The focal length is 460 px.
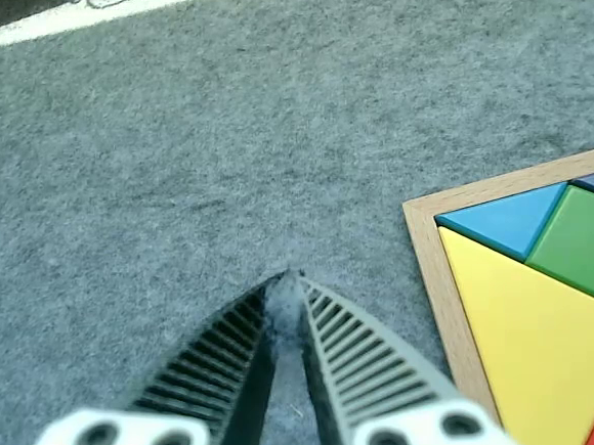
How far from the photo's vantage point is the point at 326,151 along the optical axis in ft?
0.697

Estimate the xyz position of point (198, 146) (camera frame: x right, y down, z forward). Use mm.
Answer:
(-51, -39, 239)

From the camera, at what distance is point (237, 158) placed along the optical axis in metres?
0.228

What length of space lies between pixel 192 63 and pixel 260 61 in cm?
4.5

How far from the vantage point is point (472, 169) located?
0.187 metres

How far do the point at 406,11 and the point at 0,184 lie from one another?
0.817ft

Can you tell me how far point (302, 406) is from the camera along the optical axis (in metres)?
0.167

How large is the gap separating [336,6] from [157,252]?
163 mm

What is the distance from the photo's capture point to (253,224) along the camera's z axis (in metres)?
0.208

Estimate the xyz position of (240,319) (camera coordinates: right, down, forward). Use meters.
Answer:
(-0.014, 0.024, 0.116)

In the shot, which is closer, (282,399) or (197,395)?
(197,395)

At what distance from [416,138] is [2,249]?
0.222m

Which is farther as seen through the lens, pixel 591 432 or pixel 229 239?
pixel 229 239

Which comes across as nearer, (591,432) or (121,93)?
(591,432)

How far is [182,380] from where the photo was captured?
0.094 m

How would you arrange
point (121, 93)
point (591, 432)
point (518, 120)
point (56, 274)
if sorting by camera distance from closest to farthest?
point (591, 432)
point (518, 120)
point (56, 274)
point (121, 93)

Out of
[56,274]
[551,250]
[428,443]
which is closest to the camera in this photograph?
[428,443]

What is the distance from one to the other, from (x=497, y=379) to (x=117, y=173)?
0.204 m

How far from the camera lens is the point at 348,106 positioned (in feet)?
0.722

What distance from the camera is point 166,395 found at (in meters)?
0.090

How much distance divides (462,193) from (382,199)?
32 millimetres

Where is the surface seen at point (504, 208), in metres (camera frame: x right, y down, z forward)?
(0.076, -0.005, 0.169)

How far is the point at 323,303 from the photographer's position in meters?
0.119
